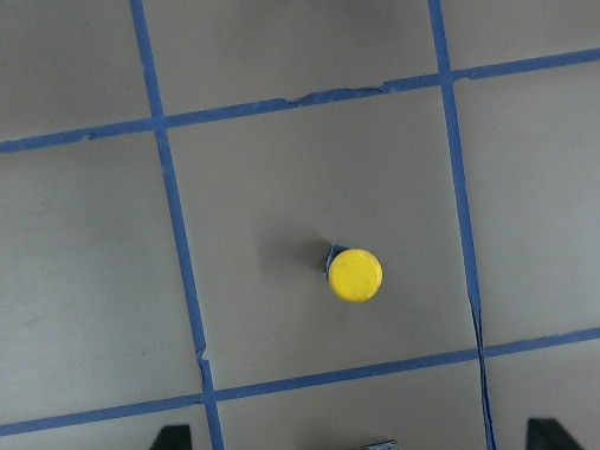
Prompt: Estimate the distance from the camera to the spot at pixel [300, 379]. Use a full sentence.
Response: The spot at pixel [300, 379] lies at roughly 480 millimeters from the camera.

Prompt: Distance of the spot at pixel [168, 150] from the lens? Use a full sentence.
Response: Measured from the camera, the spot at pixel [168, 150] is 462 millimeters away.

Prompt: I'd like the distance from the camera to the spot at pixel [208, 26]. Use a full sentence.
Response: The photo places the spot at pixel [208, 26] at a depth of 452 millimeters.

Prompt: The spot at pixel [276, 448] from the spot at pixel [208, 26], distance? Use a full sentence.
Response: As the crow flies, the spot at pixel [276, 448] to the spot at pixel [208, 26] is 365 millimeters.

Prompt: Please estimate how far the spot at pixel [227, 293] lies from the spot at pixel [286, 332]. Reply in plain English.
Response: Straight-line distance, the spot at pixel [227, 293] to the spot at pixel [286, 332]: 61 millimeters.

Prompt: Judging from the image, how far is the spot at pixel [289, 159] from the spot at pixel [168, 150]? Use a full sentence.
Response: The distance of the spot at pixel [289, 159] from the spot at pixel [168, 150] is about 100 millimeters.

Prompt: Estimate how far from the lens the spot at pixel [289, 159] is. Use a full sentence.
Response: Along the camera's viewing axis, the spot at pixel [289, 159] is 462 millimeters out.

